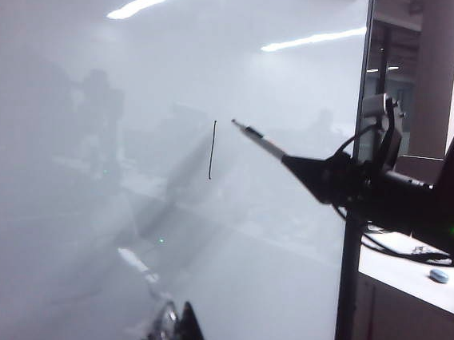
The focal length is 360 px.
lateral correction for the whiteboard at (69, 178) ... Left.
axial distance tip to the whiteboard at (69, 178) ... 29.2 cm.
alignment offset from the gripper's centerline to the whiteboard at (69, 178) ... 15.5 cm left; 12.9 cm down.
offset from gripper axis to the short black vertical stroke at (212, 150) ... 0.5 cm right; 14.6 cm down.
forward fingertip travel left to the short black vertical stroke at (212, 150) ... 40.3 cm.
